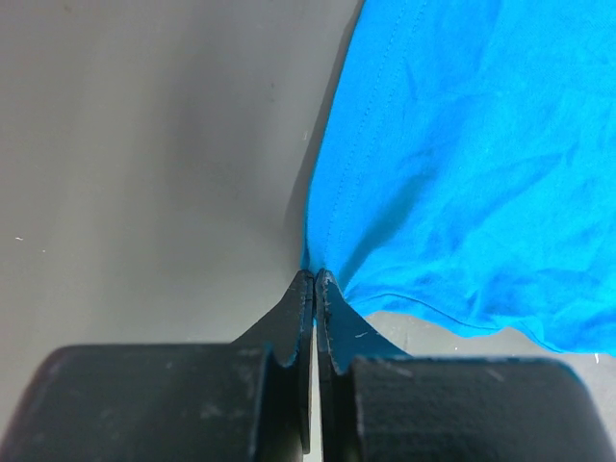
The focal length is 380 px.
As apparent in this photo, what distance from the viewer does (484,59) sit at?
139mm

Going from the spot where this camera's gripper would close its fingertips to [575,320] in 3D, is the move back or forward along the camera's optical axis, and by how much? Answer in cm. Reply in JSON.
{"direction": "forward", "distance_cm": 3.4}

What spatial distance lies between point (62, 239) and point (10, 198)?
0.068ft

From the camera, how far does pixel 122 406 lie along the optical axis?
0.102ft

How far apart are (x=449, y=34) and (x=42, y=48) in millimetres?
136

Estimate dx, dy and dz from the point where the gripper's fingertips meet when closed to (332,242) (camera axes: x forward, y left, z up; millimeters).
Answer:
(0, -7, 15)

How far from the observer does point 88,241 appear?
139mm

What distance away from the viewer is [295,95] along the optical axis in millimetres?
133

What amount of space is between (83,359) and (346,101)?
122 millimetres

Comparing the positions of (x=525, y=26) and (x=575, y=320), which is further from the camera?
(x=575, y=320)

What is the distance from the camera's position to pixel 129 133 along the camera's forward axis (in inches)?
5.07

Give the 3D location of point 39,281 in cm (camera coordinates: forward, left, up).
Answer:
(14.1, 10.4, -1.9)

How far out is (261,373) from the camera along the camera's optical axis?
36mm

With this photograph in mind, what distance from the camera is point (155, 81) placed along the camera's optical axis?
4.90 inches

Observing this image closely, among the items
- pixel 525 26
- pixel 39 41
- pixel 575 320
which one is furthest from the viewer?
pixel 575 320

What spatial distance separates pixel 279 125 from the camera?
5.36 inches

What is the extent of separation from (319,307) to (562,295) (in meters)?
0.138

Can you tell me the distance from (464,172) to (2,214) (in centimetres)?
17.2

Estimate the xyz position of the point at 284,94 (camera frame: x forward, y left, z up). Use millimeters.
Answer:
(133, 10, 48)

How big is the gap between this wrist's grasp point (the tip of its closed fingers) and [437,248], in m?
0.053

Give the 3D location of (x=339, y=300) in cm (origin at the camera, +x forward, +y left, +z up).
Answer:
(10.8, -0.8, -2.0)

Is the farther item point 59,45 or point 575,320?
point 575,320

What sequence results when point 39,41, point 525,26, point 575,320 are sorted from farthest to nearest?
point 575,320, point 525,26, point 39,41

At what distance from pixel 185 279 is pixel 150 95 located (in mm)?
70

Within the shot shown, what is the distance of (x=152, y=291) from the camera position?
0.492 ft

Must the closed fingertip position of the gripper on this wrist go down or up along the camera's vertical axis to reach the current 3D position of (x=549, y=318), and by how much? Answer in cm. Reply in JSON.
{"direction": "down", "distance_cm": 2.2}
